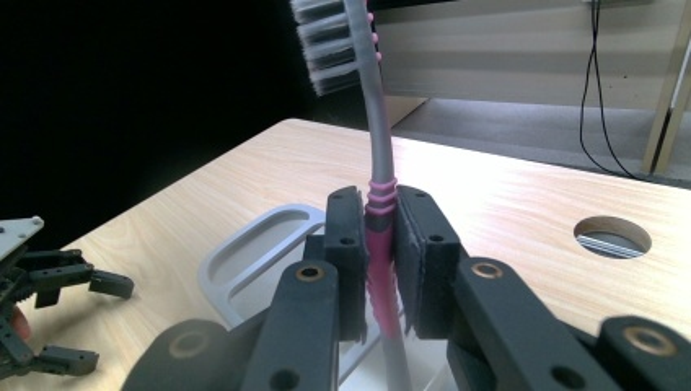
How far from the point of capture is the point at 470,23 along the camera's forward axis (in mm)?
1330

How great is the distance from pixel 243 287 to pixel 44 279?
0.268 metres

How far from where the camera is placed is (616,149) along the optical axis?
1.337 m

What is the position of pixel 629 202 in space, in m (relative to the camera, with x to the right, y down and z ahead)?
(0.247, 0.007, 0.304)

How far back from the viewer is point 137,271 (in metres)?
0.407

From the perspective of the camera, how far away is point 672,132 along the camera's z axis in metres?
1.099

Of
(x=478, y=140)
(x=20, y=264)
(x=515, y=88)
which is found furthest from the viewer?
(x=478, y=140)

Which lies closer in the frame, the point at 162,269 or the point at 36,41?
the point at 162,269

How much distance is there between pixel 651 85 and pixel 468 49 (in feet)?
1.963

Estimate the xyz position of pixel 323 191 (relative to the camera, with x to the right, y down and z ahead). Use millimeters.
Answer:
(-27, -4, 444)

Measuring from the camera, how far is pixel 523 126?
1.707 m

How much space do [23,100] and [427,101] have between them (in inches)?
76.85

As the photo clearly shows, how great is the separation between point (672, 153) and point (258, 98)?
144.7 centimetres

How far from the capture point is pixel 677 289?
23.4cm

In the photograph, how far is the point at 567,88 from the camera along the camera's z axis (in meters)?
1.226

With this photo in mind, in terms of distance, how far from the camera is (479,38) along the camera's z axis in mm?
1336

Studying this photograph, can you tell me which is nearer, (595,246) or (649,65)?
(595,246)

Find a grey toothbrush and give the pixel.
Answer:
[375, 139]
